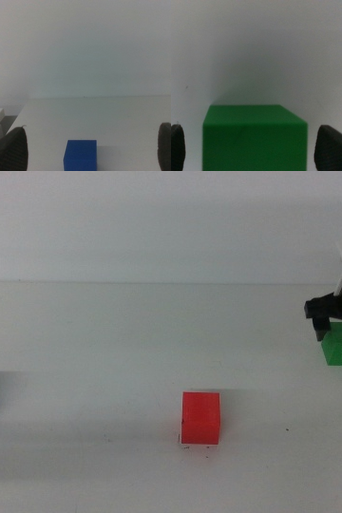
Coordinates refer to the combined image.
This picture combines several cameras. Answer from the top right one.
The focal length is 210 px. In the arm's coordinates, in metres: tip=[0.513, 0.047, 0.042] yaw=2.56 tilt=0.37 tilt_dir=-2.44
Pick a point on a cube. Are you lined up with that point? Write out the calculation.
Cube: pixel (255, 138)
Where the gripper would land: (248, 144)
Gap right in the picture ≈ 0.004 m
Gap up in the picture ≈ 0.004 m
Picture right, in the arm's axes = (cos(yaw), sin(yaw)) = (cos(2.56), sin(2.56)) = (-0.836, 0.549)
Picture up, in the arm's axes = (-sin(yaw), cos(yaw)) = (-0.549, -0.836)
Move = gap right · picture right + gap up · picture up = 0.004 · (-0.836, 0.549) + 0.004 · (-0.549, -0.836) = (-0.006, -0.001) m
New position = tip + move = (0.513, 0.047) + (-0.006, -0.001) = (0.507, 0.046) m
Distance to move = √((-0.006)² + (-0.001)²) = 0.006 m
Lined up (within 0.02 m)? 0.006 < 0.02, so yes
